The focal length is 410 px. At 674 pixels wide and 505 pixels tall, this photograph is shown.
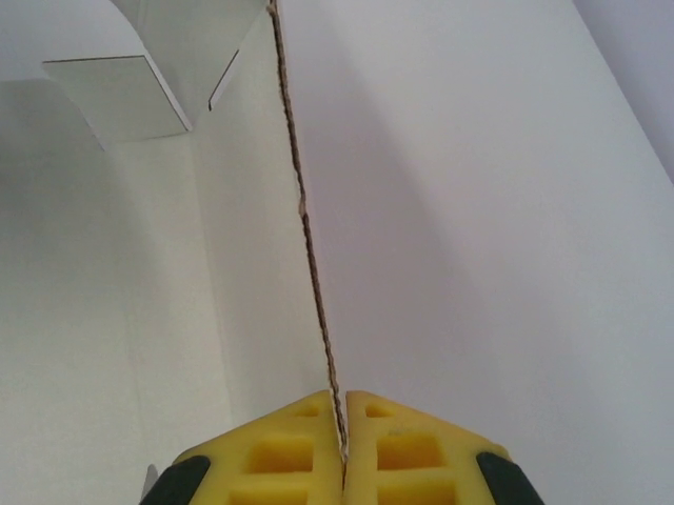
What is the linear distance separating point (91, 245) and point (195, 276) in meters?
0.055

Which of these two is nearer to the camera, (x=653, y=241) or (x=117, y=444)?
(x=117, y=444)

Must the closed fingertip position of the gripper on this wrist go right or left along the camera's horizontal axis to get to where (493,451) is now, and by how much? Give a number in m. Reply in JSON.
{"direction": "right", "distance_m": 0.024}

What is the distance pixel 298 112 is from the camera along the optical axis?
0.919 feet

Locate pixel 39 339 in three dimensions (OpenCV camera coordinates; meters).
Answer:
(-0.145, 0.042, 0.196)

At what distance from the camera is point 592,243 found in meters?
0.339

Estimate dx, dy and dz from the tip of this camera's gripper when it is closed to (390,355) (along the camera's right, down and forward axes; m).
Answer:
(0.032, 0.030, 0.168)

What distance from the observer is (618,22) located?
41.1 cm

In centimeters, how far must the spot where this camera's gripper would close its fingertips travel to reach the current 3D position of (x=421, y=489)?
3.7

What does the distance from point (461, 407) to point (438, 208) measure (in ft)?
0.450

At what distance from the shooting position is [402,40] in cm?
32.4

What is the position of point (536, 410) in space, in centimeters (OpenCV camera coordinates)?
(13.9, 11.2, 28.6)

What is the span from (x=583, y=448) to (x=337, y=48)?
34.1cm

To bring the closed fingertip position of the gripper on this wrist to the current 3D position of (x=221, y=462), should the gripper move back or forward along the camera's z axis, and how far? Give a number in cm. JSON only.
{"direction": "back", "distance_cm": 3.1}

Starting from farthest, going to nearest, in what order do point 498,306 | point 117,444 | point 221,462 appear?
1. point 498,306
2. point 117,444
3. point 221,462

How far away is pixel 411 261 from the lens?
11.09 inches

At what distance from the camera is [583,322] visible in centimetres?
31.7

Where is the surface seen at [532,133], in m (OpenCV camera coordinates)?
(0.163, -0.101, 0.346)

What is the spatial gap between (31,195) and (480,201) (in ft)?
0.935

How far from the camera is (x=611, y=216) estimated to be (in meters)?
0.353

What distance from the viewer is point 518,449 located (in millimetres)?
275

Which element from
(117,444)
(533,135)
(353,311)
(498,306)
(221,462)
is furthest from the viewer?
(533,135)

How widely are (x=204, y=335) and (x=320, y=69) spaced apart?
19.9 cm

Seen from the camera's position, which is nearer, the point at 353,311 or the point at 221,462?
the point at 221,462

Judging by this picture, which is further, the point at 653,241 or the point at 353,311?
the point at 653,241

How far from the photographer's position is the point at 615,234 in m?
0.350

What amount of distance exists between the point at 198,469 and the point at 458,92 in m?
0.335
